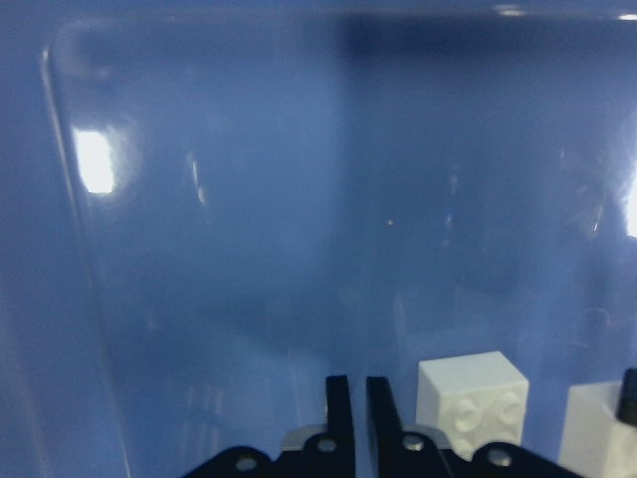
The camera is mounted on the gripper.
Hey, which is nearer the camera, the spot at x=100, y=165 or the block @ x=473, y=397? Of the spot at x=100, y=165 and the block @ x=473, y=397, the camera is closer to the spot at x=100, y=165.
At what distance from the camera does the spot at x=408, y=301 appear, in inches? The camera is separated from the spot at x=408, y=301 by 6.3 in.
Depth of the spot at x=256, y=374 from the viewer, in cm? From the lens, the spot at x=256, y=374 is about 15.8 cm away.
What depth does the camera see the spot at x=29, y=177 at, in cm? In camera coordinates, the spot at x=29, y=177 has a depth of 12.3 cm.
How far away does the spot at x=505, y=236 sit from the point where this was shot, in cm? Seen from the camera, the spot at x=505, y=236 lies at a depth of 15.8 cm.
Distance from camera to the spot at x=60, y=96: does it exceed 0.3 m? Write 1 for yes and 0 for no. 0
